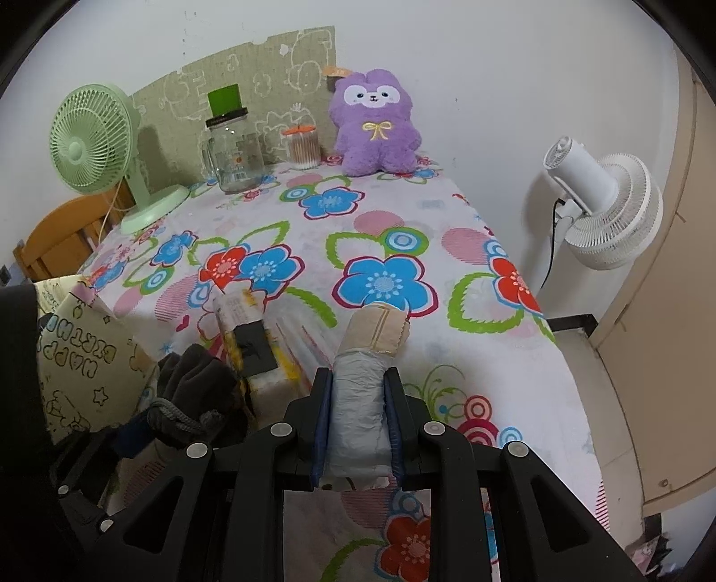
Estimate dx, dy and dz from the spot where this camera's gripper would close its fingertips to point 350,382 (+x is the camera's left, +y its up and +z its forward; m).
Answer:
(0.003, 0.007, -0.023)

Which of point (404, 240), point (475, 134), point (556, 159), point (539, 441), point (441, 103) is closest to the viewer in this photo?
point (539, 441)

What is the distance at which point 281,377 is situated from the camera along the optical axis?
11.4cm

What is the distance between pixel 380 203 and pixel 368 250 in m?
0.099

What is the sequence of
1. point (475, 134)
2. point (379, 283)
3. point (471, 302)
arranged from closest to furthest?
point (471, 302), point (379, 283), point (475, 134)

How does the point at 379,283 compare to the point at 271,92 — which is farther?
the point at 271,92

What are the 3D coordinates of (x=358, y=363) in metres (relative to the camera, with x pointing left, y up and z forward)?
(-0.001, -0.023, 0.113)

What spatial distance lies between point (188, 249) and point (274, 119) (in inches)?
13.14

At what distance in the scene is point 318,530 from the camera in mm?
104

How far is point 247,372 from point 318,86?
527 mm

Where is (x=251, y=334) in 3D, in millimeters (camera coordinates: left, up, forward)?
(52, -14, 130)

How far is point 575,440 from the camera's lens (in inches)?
4.48

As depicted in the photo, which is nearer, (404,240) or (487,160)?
(404,240)

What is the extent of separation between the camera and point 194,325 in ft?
0.676

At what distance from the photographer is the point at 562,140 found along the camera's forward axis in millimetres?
349

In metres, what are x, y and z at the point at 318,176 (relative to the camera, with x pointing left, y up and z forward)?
(0.060, 0.211, 0.409)

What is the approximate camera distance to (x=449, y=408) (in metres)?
0.144

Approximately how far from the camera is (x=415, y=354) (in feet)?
0.565

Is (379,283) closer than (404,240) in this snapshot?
Yes

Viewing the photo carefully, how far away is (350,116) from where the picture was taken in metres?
0.355

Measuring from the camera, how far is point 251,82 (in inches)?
14.65

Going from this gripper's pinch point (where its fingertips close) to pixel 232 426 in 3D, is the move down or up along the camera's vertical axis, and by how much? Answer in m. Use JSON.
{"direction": "down", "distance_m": 0.030}

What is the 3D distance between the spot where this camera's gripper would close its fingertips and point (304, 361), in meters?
0.057

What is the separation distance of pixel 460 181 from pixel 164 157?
0.683 metres

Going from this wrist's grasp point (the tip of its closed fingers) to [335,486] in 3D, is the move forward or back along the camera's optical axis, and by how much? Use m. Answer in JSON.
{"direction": "back", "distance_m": 0.039}

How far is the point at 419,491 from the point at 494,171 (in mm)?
636

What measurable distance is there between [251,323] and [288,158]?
0.489 metres
